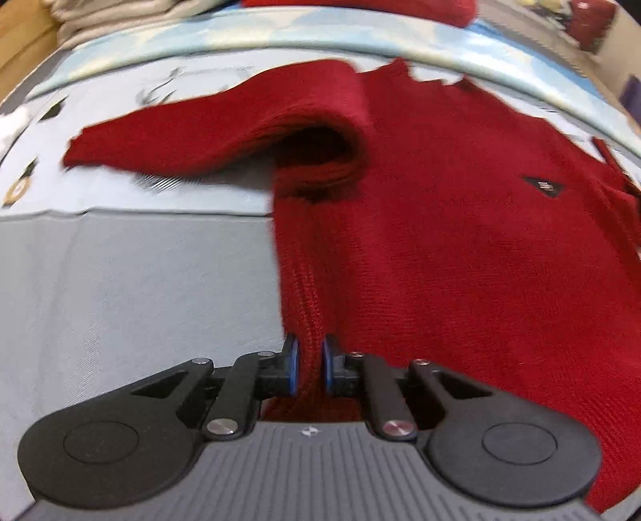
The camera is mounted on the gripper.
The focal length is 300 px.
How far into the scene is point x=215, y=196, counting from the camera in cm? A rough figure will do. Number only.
21
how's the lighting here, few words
Bright, soft and fairly even
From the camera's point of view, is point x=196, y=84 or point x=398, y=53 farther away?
point x=398, y=53
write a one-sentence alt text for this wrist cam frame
A black and grey gripper reaches toward a red knit sweater laid out on a covered flat surface.
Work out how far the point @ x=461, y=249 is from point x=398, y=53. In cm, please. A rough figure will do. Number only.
31
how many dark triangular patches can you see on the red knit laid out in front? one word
One
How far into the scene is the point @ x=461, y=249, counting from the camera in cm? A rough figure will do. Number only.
18
